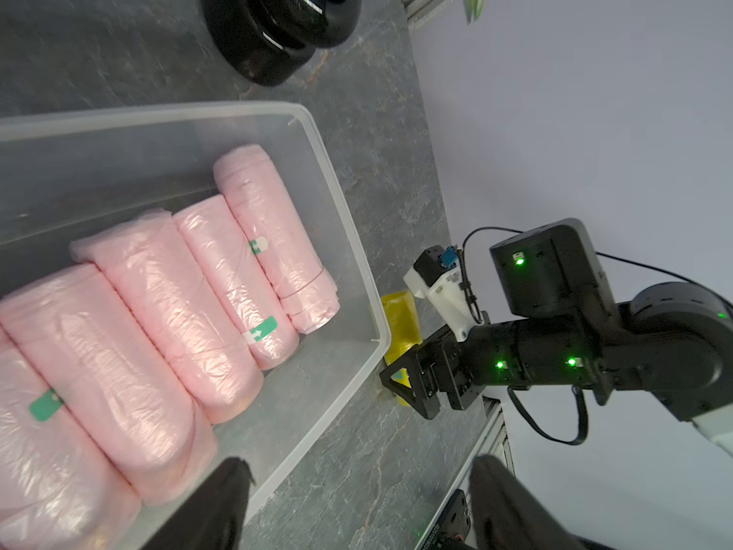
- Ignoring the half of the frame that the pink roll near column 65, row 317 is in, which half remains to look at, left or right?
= right
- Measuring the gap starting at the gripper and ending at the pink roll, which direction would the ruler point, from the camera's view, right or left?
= left
